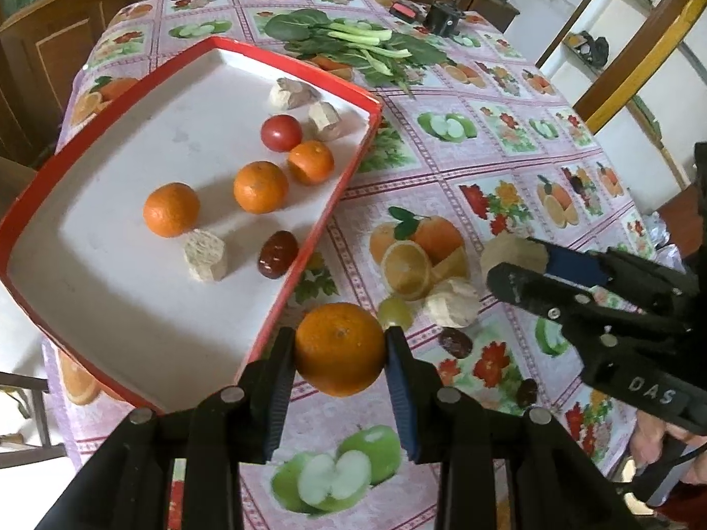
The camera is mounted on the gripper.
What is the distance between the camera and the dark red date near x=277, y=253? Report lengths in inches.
7.2 inches, roughly.
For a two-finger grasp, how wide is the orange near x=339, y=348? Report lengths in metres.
0.032 metres, roughly.
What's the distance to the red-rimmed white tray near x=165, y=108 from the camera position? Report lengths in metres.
Around 0.226 metres.
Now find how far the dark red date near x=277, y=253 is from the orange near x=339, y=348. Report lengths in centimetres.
Roughly 9.3 centimetres.
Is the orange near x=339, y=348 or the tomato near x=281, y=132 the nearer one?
The orange sits closer.
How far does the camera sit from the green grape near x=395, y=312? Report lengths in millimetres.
Roughly 192 millimetres.
